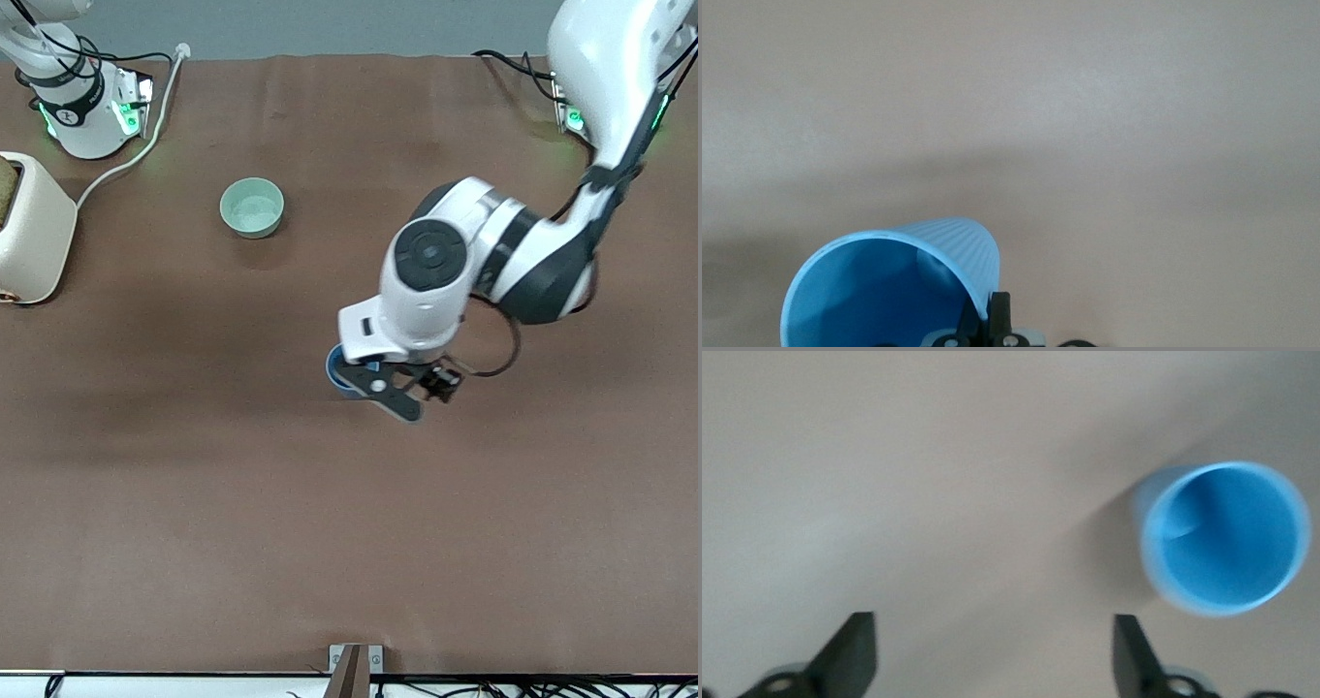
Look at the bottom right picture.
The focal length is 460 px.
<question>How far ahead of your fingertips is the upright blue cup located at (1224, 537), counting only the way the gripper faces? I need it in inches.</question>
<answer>About 6.1 inches, forward only.</answer>
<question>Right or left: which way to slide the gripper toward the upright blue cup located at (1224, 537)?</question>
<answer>For the upright blue cup located at (1224, 537), it's right.</answer>
